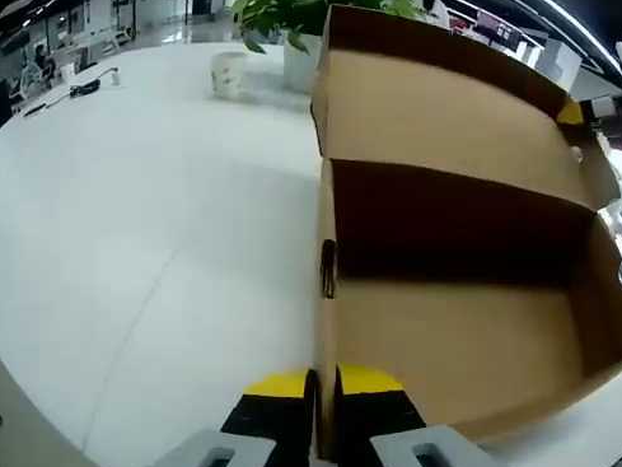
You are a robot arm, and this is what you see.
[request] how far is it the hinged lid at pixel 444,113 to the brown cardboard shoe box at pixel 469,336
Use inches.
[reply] About 6.9 inches.
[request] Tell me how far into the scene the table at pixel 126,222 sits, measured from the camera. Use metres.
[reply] About 0.224 metres.
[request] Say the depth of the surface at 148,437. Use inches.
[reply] About 4.4 inches.
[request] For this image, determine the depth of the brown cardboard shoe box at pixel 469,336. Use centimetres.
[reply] About 17.8 centimetres.
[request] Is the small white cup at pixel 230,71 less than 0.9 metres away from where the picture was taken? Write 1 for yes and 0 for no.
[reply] 1
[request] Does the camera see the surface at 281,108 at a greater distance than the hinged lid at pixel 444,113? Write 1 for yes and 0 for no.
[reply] 1
